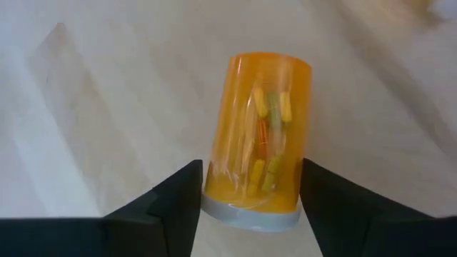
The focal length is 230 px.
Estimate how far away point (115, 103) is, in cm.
15.6
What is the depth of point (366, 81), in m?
0.11
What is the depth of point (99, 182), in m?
0.16
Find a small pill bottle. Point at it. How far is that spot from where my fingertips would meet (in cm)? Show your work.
Where the fingertips would meet: at (251, 171), depth: about 11.0 cm
Small pill bottle: at (251, 192), depth: about 8.5 cm
Ahead = object depth - fingertip depth = 8.5 - 11.0 = -2.5 cm
Right of the fingertips: about -0.2 cm
Down from the fingertips: about 0.4 cm
Straight-line distance = sqrt(ahead^2 + right^2 + down^2) = sqrt((-2.5)^2 + (-0.2)^2 + 0.4^2) = 2.5 cm
